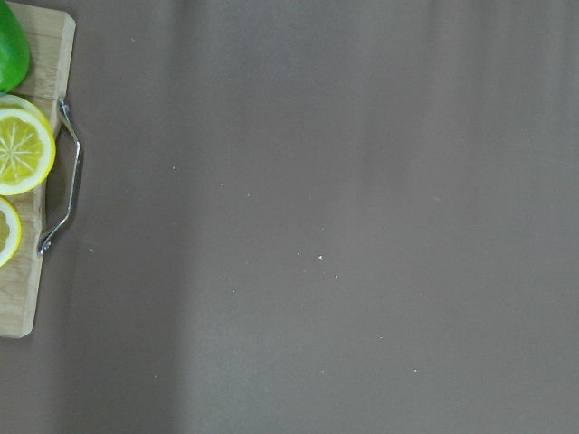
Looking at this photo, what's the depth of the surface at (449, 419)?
13.9 inches

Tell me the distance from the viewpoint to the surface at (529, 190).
14.0 inches

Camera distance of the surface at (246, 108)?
13.1 inches

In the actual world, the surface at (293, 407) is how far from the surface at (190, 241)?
6.2 inches

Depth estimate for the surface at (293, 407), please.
13.3 inches

